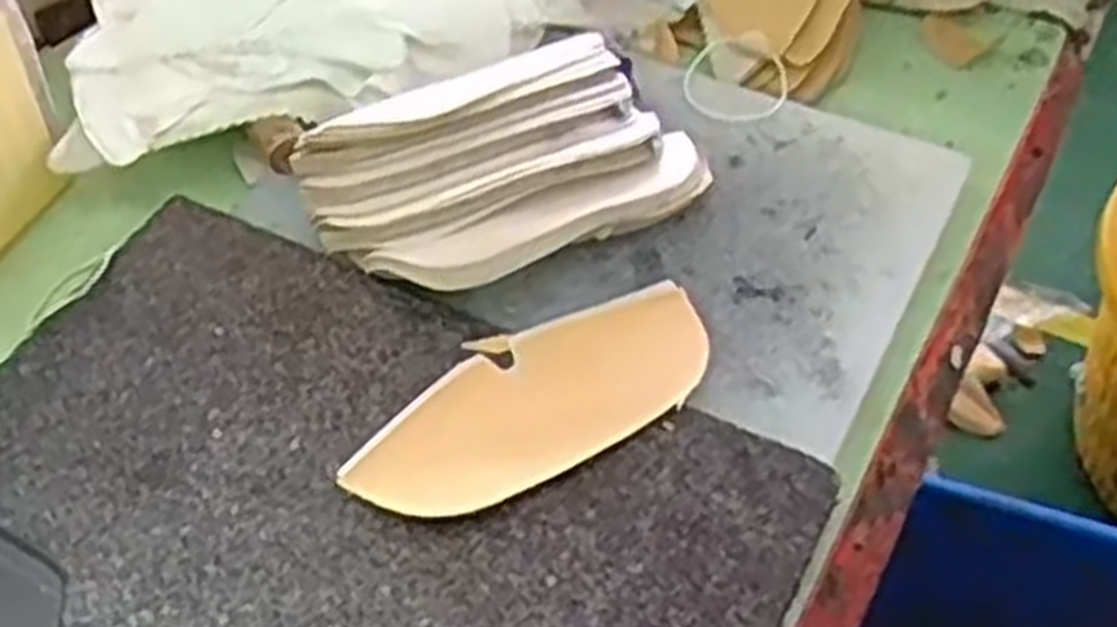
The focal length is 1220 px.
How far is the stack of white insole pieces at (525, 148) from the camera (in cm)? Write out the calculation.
Edge pixels: (317, 236), (656, 113)
True span: about 16.6 cm
Apparent span = sqrt((656 - 317)^2 + (236 - 113)^2) = 361 px
Distance = focal length * true span / apparent span = 1220 * 16.6 / 361 = 56.1 cm
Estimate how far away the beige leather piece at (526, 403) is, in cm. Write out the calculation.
Edge pixels: (343, 490), (698, 313)
True span: about 16.1 cm
Apparent span = sqrt((698 - 343)^2 + (490 - 313)^2) = 397 px
Distance = focal length * true span / apparent span = 1220 * 16.1 / 397 = 49.5 cm
